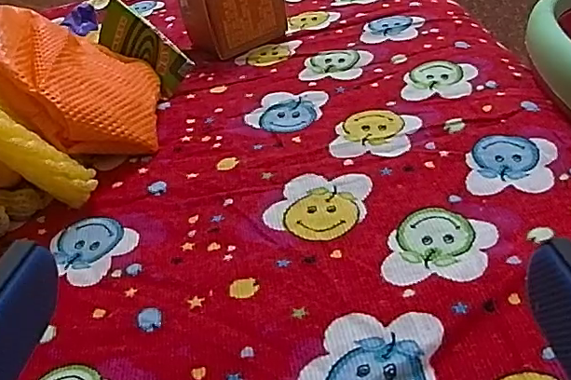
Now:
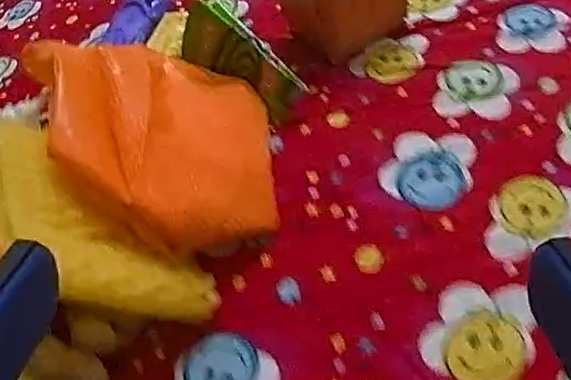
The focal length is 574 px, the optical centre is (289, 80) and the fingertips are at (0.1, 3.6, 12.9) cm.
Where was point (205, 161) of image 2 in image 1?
[101, 90]
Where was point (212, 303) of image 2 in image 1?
[91, 185]
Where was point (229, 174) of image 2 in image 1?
[120, 100]
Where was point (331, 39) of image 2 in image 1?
[220, 39]
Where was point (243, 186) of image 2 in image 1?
[130, 109]
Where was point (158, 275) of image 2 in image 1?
[50, 157]
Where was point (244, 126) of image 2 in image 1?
[138, 80]
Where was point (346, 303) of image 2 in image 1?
[204, 192]
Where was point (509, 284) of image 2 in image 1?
[347, 172]
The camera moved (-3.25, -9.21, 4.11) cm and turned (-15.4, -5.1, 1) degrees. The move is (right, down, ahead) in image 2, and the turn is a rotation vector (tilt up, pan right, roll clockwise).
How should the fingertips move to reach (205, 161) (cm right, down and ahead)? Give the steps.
In image 1: (101, 90)
Lens distortion: small
With the camera's turn undone = (101, 90) rotated by (15.4, 5.1, -1) degrees = (150, -63)
Parallax in y = -63 - 161 = -224 px
Pixels from centre = -63 - 80 = -143 px
Depth = (focal length * move down - pixels from centre * move ahead) / parallax = (574 * (-9.21) - (-143) * 4.11) / (-224) = (-5286.54 - (-587.73)) / (-224) = -4698.81 / (-224) = 21.0 cm
Right of the camera = (x - centre x) * depth / focal length = (205 - 289) * 21.0 / 574 = -3.1 cm
Down from the camera = (y - centre y) * depth / focal length = (161 - 80) * 21.0 / 574 = 3.0 cm
Offset = (right, down, depth) - fingertips = (-3.1, 3.0, 21.0) - (0.1, 3.6, 12.9) = (-3.2, -0.6, 8.1) cm
Would closing now pinch that exact spot? no
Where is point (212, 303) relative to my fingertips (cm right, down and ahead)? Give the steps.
In image 1: (91, 185)
Lens distortion: noticeable, but triangulation still works here
With the camera's turn undone = (91, 185) rotated by (15.4, 5.1, -1) degrees = (149, 32)
Parallax in y = 32 - 303 = -271 px
Pixels from centre = 32 - 80 = -48 px
Depth = (focal length * move down - pixels from centre * move ahead) / parallax = (574 * (-9.21) - (-48) * 4.11) / (-271) = (-5286.54 - (-197.28)) / (-271) = -5089.26 / (-271) = 18.8 cm
Right of the camera ≈ -2.7 cm
Down from the camera ≈ 7.7 cm
Offset = (right, down, depth) - fingertips = (-2.7, 7.7, 18.8) - (0.1, 3.6, 12.9) = (-2.8, 4.1, 5.9) cm
Would closing now pinch that exact spot? no
